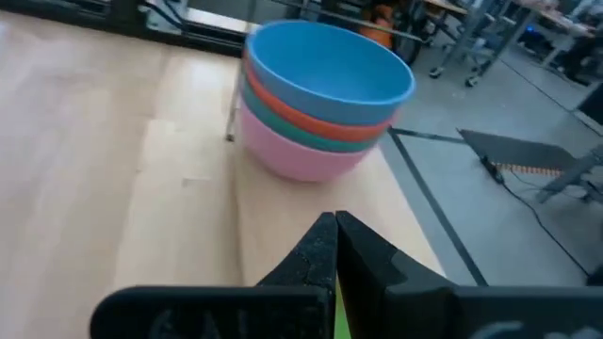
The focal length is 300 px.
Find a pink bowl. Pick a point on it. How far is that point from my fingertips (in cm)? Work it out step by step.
Where the fingertips would meet: at (332, 223), depth: about 10.9 cm
Pink bowl: at (304, 164), depth: about 27.0 cm
Ahead = object depth - fingertip depth = 27.0 - 10.9 = 16.1 cm
Right of the fingertips: about -0.9 cm
Down from the fingertips: about -2.5 cm
Total distance = sqrt(ahead^2 + right^2 + down^2) = sqrt(16.1^2 + (-0.9)^2 + (-2.5)^2) = 16.3 cm
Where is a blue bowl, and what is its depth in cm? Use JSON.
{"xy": [335, 75], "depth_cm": 32.7}
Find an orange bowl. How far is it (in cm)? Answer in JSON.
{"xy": [332, 131], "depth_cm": 23.7}
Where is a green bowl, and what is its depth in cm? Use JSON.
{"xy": [270, 119], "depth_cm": 24.5}
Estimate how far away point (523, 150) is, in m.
2.744
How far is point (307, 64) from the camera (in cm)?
32.6
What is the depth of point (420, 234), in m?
0.321
